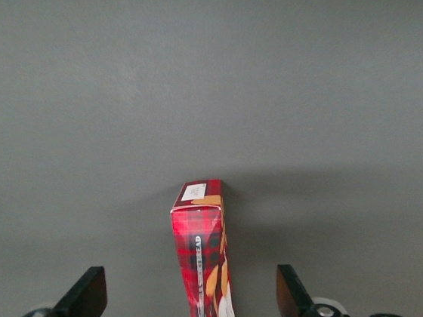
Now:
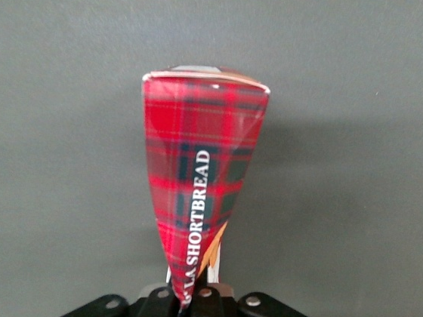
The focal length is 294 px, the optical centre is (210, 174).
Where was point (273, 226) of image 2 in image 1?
[253, 272]
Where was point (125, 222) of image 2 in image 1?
[157, 268]
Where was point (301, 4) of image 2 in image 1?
[262, 143]
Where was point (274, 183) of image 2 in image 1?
[252, 243]
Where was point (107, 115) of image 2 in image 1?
[151, 203]
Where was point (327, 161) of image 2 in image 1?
[285, 229]
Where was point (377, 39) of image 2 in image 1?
[307, 161]
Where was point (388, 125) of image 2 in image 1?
[321, 208]
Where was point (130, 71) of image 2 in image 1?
[165, 179]
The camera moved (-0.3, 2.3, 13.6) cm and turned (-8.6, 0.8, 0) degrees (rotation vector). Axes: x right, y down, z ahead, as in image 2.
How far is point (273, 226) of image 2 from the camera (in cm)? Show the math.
Same point in image 1: (253, 272)
Lens distortion: small
With the camera's turn undone = (253, 272) rotated by (8.6, -0.8, 0) degrees = (247, 225)
Shift in x = 247 - 273 = -26 px
Pixels from centre = 247 - 210 = 37 px
Depth = (focal length × move right - pixels from centre × move ahead) / shift = (294 × (-0.3) - 37 × 13.6) / (-26) = (-88.2 - 503.2) / (-26) = -591.4 / (-26) = 22.7 cm
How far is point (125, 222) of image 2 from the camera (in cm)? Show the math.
Same point in image 1: (157, 268)
Lens distortion: small
With the camera's turn undone = (157, 268) rotated by (8.6, -0.8, 0) degrees = (155, 221)
Shift in x = 155 - 125 = 30 px
Pixels from centre = 155 - 210 = -55 px
Depth = (focal length × move right - pixels from centre × move ahead) / shift = (294 × (-0.3) - (-55) × 13.6) / 30 = (-88.2 - (-748)) / 30 = 659.8 / 30 = 22.0 cm
